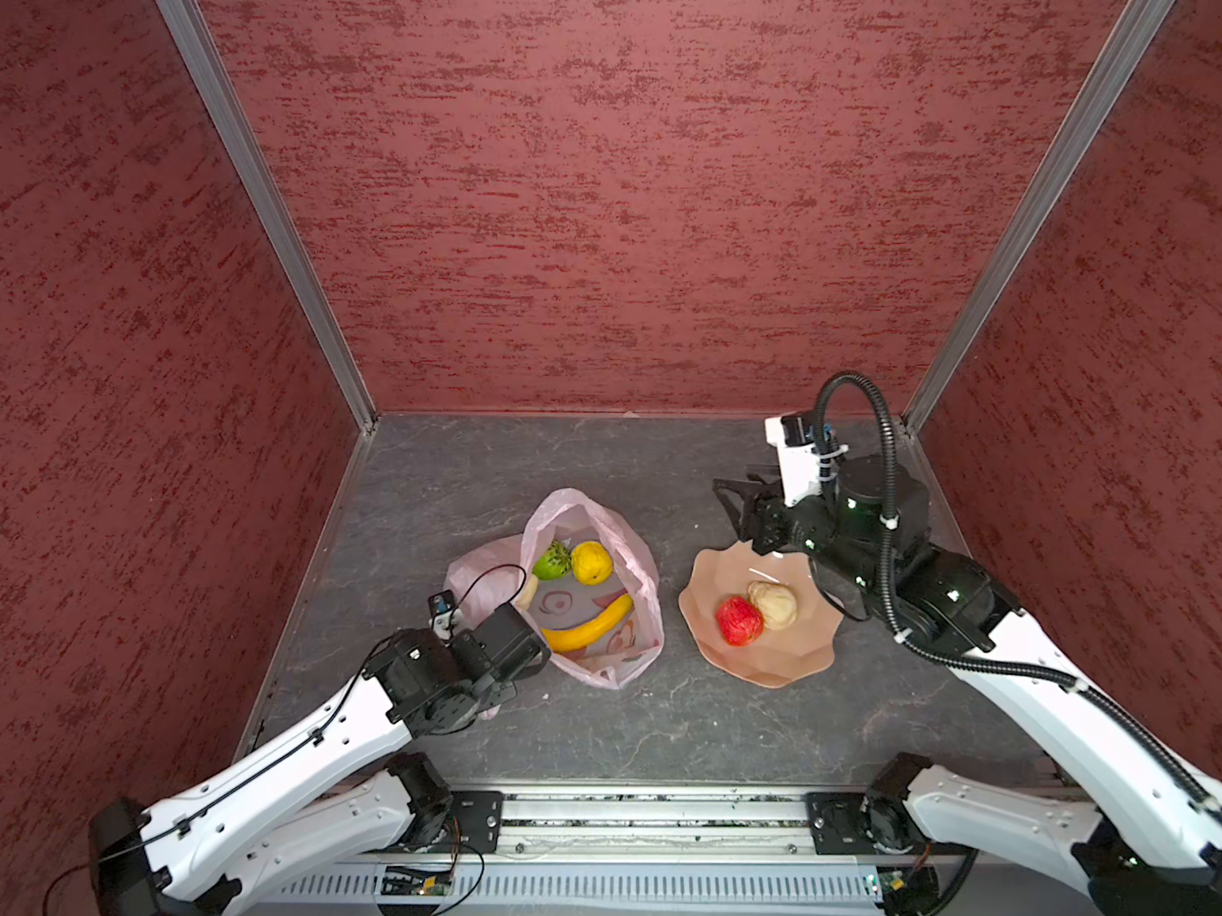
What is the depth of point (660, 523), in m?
1.072
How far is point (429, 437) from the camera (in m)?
1.212
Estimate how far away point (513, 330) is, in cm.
109.7
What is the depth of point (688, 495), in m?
1.110
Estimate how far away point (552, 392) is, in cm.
122.7
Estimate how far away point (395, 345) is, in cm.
113.6
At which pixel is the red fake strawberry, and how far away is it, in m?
(739, 622), 0.869 m
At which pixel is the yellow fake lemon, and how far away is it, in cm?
(590, 559), 94.0 cm
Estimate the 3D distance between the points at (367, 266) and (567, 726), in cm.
83.5
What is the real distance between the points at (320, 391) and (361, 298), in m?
0.195
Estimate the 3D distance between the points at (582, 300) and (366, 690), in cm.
76.0
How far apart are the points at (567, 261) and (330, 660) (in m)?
0.759
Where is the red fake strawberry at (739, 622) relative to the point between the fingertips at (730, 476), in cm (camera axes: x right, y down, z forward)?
5.3, 22.3, 20.0
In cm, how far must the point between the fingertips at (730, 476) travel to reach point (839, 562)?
17.5
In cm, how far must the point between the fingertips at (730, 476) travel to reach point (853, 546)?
18.0
